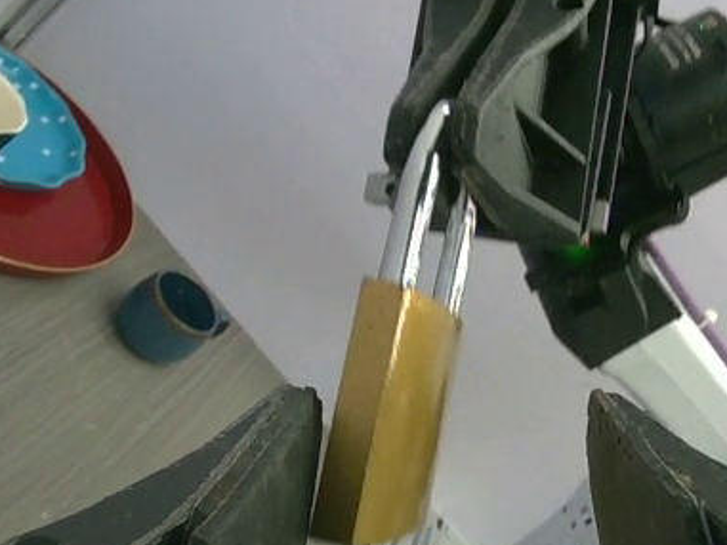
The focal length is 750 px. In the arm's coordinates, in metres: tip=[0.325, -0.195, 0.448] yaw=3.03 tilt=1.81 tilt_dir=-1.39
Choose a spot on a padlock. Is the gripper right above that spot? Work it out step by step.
Padlock: pixel (380, 456)
Where the gripper would land: (437, 405)
Gap right in the picture ≈ -0.006 m
Gap up in the picture ≈ -0.014 m
Picture right, in the arm's axes = (cos(yaw), sin(yaw)) = (cos(3.03), sin(3.03)) = (-0.994, 0.111)
Picture up, in the arm's axes = (-sin(yaw), cos(yaw)) = (-0.111, -0.994)
Move = gap right × picture right + gap up × picture up = -0.006 × (-0.994, 0.111) + (-0.014) × (-0.111, -0.994) = (0.008, 0.013) m
Target = tip + move = (0.325, -0.195) + (0.008, 0.013) = (0.333, -0.182) m
Length of the move = √(0.008² + 0.013²) = 0.015 m
Lined up (within 0.02 m)? 0.015 < 0.02, so yes
